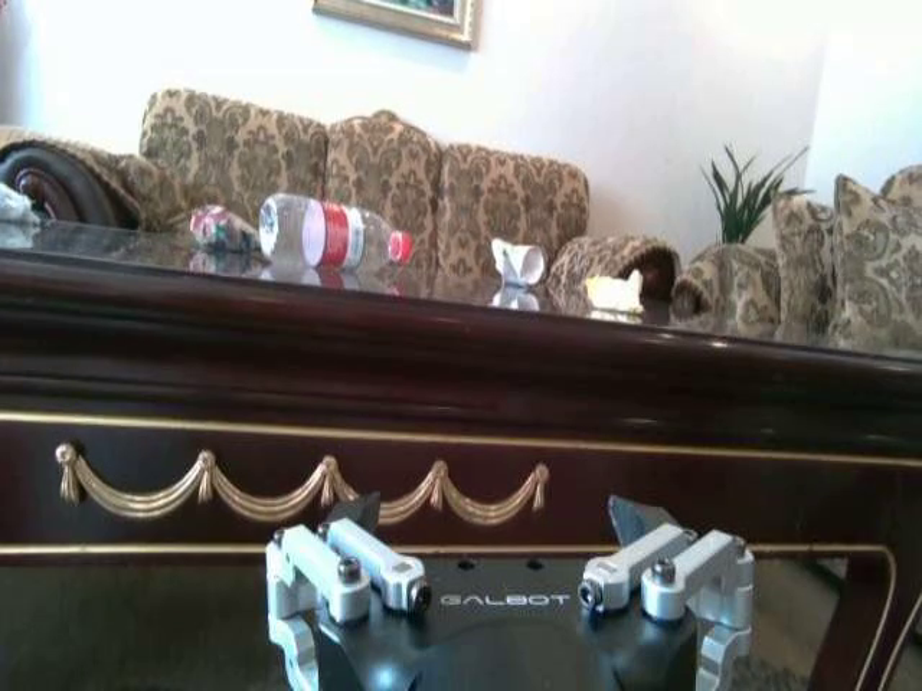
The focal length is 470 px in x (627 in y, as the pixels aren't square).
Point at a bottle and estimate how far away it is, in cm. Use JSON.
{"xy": [306, 233], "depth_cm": 60.3}
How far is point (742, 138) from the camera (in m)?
2.869
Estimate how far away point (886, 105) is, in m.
2.518
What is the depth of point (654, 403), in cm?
51.6
